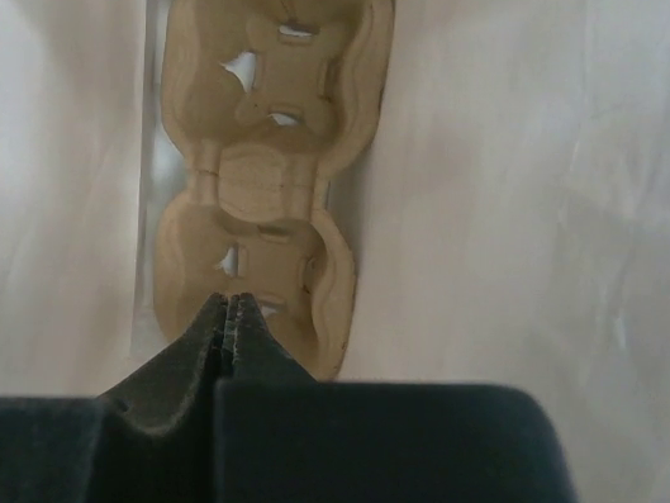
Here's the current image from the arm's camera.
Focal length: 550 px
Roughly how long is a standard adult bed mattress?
About 2 metres

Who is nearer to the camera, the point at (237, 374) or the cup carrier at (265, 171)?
The point at (237, 374).

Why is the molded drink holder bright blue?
It isn't blue; it's tan.

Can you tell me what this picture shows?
A tan molded-pulp drink carrier with two cup wells lies on a pale surface, with a dark gripper at the bottom of the view.

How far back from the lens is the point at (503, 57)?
About 13.8 cm.

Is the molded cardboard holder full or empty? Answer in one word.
Empty

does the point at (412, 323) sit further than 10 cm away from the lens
Yes.

